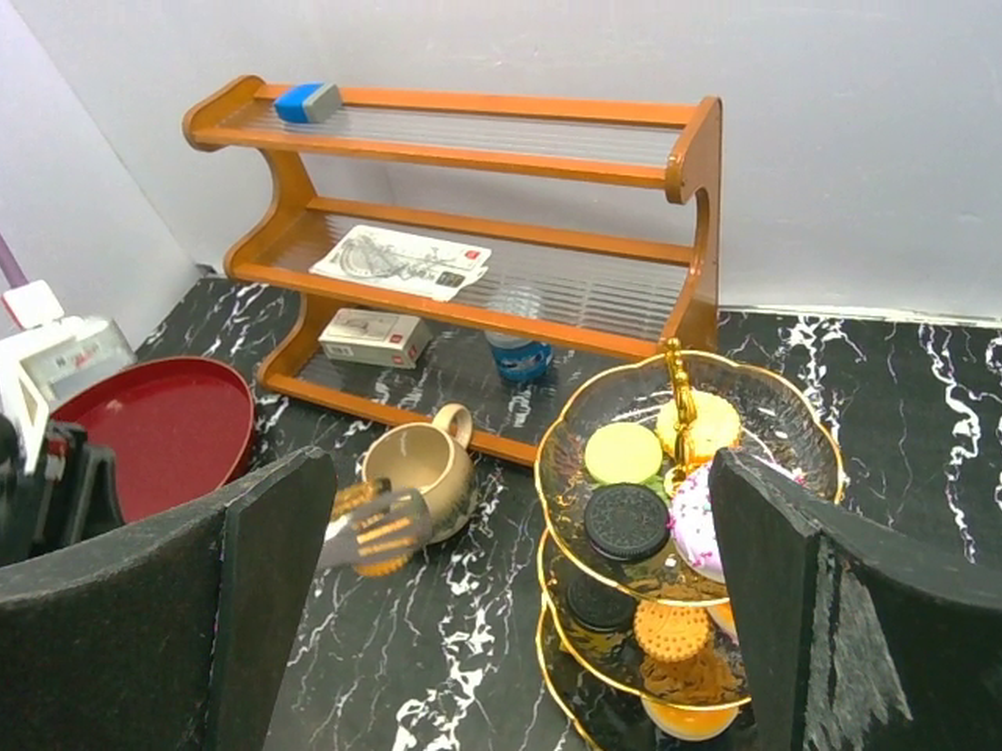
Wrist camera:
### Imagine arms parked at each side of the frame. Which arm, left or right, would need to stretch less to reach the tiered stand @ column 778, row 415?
Right

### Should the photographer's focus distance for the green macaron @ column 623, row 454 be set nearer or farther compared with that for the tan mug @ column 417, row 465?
Nearer

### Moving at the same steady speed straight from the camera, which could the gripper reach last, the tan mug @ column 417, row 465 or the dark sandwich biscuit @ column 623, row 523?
The tan mug

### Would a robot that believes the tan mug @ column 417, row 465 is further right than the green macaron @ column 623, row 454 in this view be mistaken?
Yes

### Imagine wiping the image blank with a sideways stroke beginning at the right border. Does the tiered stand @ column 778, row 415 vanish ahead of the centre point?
Yes

